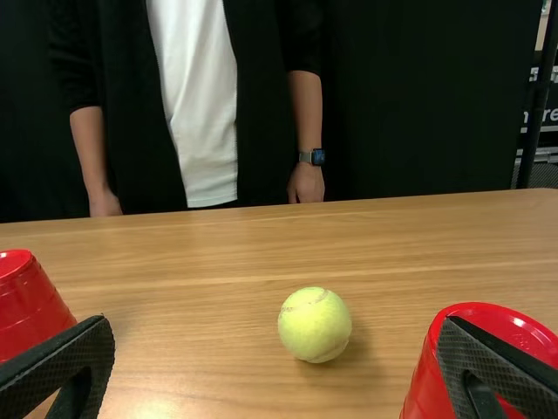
Query: From where the camera stands, is the spot at pixel x=350, y=352 or the spot at pixel x=475, y=15 closer?
Result: The spot at pixel x=350, y=352
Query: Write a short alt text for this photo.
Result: A tennis ball sits on a wooden table between two red cups, with a person standing behind it.
Query: Estimate how far from the lens the spot at pixel x=164, y=351 is.
Result: 0.33m
Query: Does the yellow-green tennis ball at pixel x=314, y=324 fall at a range of less than 0.1m from the camera?
Result: No
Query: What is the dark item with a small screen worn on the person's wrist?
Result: A wristwatch, likely a smartwatch
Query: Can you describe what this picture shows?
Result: A robot gripper's view of a wooden table with a yellow-green tennis ball and two red cups, while a person in a white shirt and black outer layer stands on the far side in front of a dark backdrop.
Query: Which one is farther, camera-wise: the spot at pixel x=492, y=39 or the spot at pixel x=112, y=312?
Result: The spot at pixel x=492, y=39
